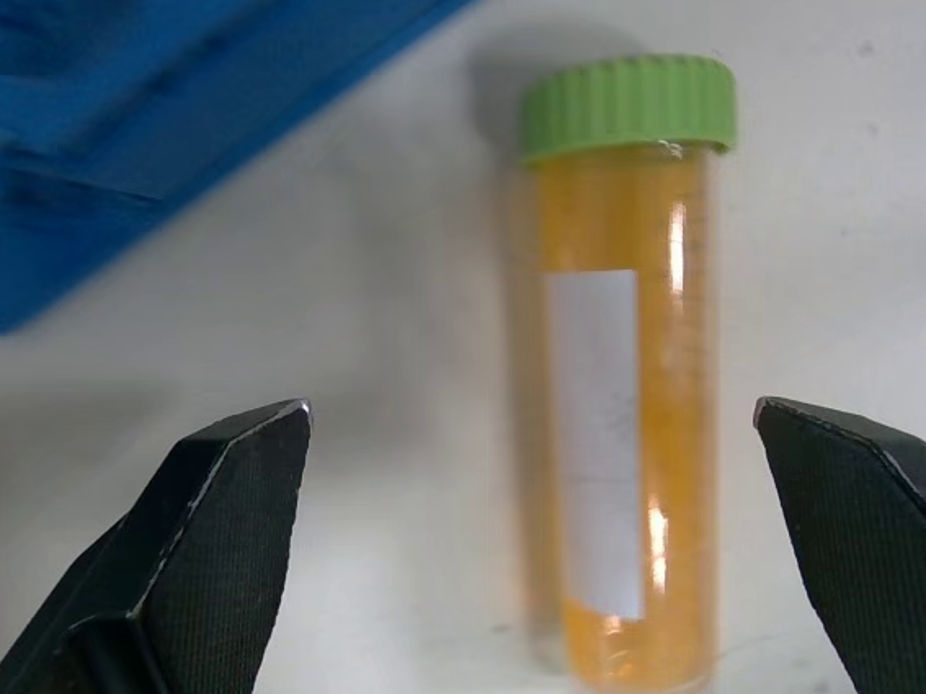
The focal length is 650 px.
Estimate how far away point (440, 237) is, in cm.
13.2
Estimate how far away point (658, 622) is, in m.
0.12
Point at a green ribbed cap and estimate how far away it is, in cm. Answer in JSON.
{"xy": [650, 97], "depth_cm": 10.3}
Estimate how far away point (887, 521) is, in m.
0.07
